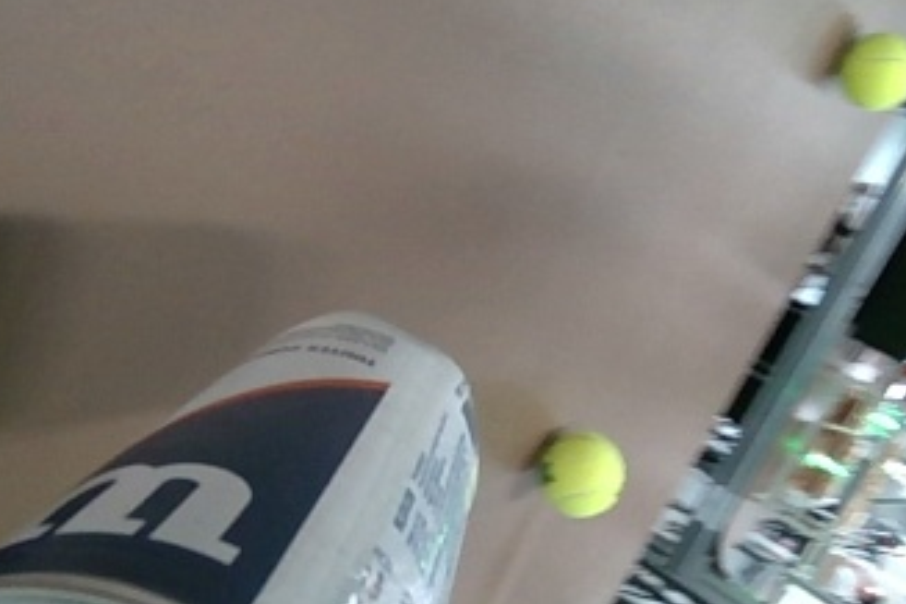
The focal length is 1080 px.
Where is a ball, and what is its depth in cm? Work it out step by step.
Pixel: (583, 469)
Opposite edges: (538, 473), (624, 473)
Size in pixels = 624 − 538 = 86 px
Real size ≈ 6.8 cm
Depth = focal length × real size / size in pixels = 1080 × 6.8 / 86 = 85.4 cm
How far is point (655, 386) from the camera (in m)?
1.047
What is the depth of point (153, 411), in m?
0.417
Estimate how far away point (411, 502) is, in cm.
18.1
